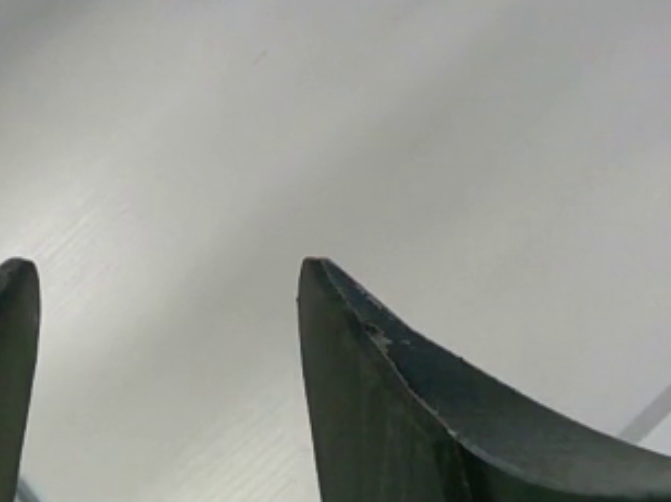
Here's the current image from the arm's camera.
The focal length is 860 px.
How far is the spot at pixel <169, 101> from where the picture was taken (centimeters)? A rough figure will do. about 53 centimeters
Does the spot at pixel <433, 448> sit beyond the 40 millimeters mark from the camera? yes
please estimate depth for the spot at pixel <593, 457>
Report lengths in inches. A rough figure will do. about 3 inches
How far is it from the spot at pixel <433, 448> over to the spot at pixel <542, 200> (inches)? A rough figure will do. about 18 inches
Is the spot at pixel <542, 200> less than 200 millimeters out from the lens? no
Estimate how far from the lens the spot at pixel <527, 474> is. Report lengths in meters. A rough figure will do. about 0.07 meters
